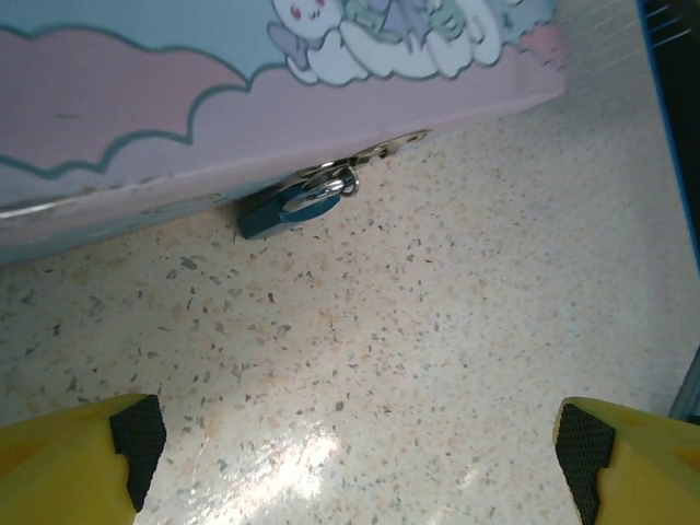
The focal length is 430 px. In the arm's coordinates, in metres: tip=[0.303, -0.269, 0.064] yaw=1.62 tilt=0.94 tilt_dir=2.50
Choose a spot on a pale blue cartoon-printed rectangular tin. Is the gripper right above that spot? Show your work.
Pale blue cartoon-printed rectangular tin: pixel (149, 112)
Where the gripper would land: (244, 396)
Gap right in the image ≈ -0.052 m
Gap up in the image ≈ 0.044 m
Image right, in the arm's axes = (cos(yaw), sin(yaw)) = (cos(1.62), sin(1.62)) = (-0.049, 0.999)
Image up, in the arm's axes = (-sin(yaw), cos(yaw)) = (-0.999, -0.049)
Move = gap right · image right + gap up · image up = -0.052 · (-0.049, 0.999) + 0.044 · (-0.999, -0.049) = (-0.041, -0.054) m
New position = tip + move = (0.303, -0.269) + (-0.041, -0.054) = (0.262, -0.323) m
Distance to move = √((-0.041)² + (-0.054)²) = 0.068 m
Lined up (within 0.02 m)? 0.068 ≥ 0.02, so no
